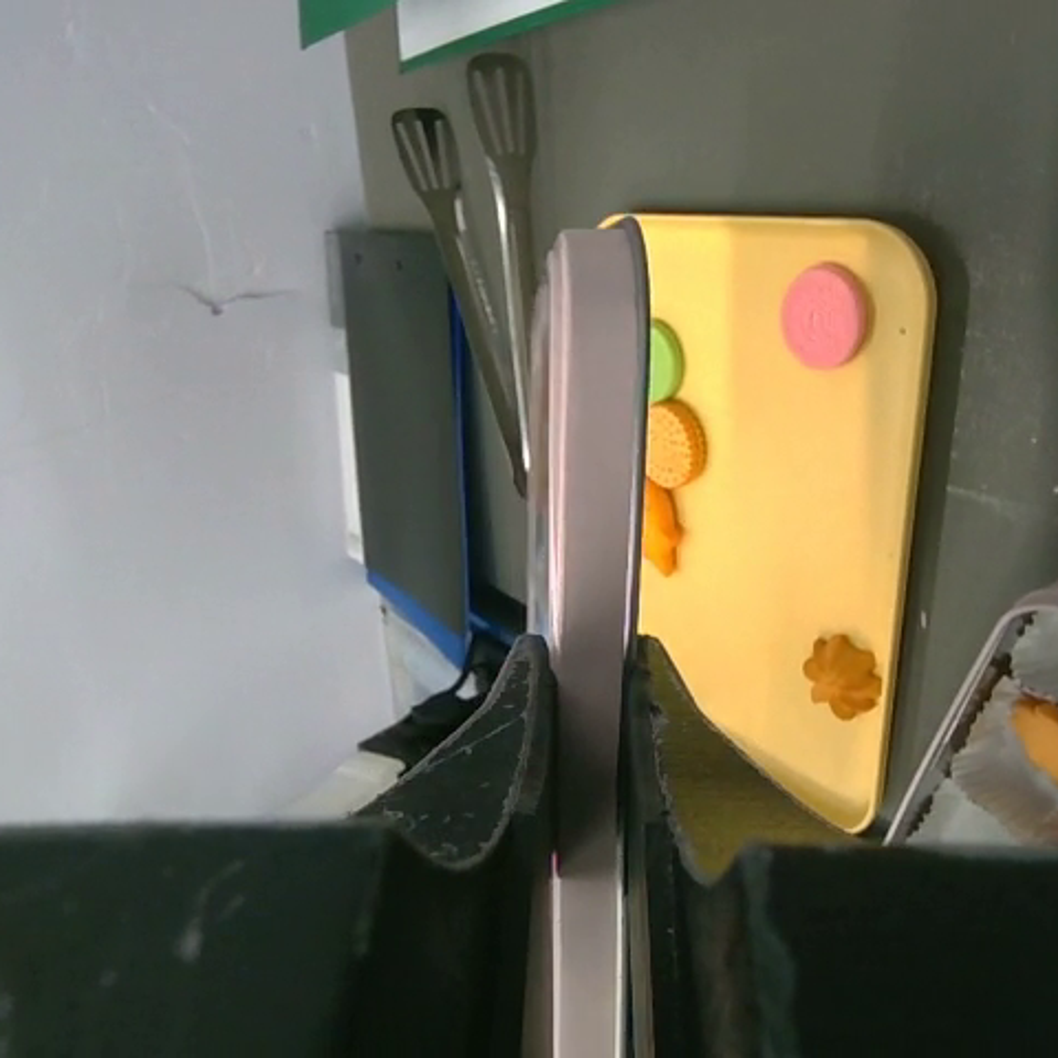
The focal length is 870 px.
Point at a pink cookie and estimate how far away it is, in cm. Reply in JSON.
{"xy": [827, 307], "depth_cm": 37.8}
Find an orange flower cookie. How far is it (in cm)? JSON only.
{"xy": [840, 673], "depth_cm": 42.3}
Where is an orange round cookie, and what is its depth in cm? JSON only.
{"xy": [675, 457], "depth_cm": 47.3}
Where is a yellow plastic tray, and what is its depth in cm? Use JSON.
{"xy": [796, 512], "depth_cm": 43.0}
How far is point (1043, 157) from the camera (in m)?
0.299
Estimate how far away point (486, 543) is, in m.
0.701
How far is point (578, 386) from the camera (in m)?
0.115
